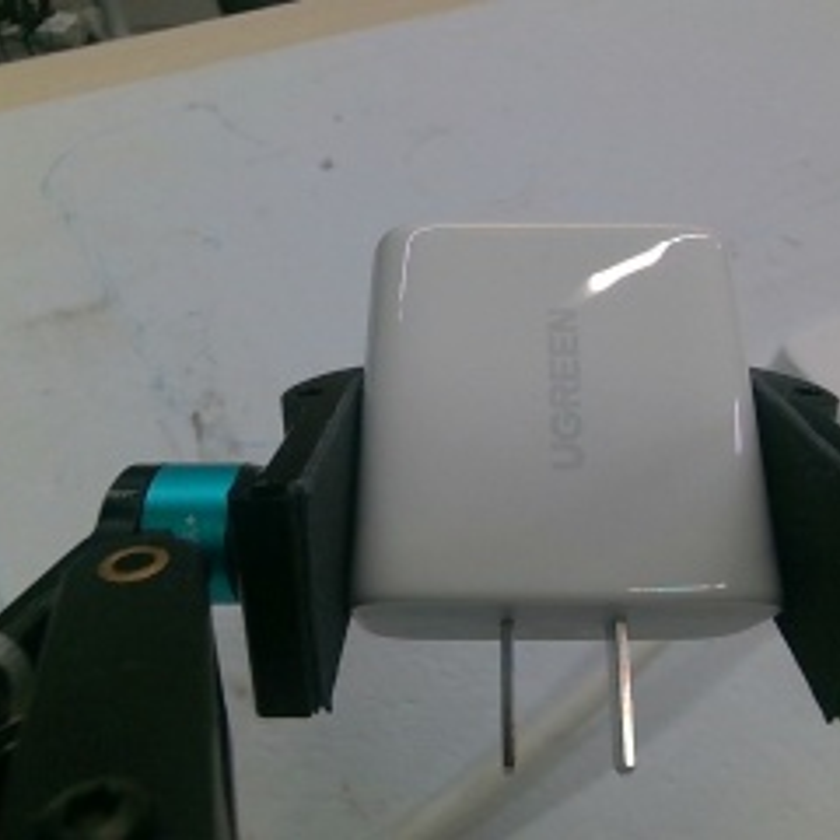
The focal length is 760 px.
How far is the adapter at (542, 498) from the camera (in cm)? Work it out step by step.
True size ≈ 4.8 cm
Endpoints: (362, 498), (764, 498)
Size in pixels = 764 - 362 = 402 px
Depth = focal length × true size / size in pixels = 760 × 4.8 / 402 = 9.1 cm
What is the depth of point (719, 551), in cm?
8.7
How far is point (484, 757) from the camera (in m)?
0.157
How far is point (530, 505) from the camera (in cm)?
8.9
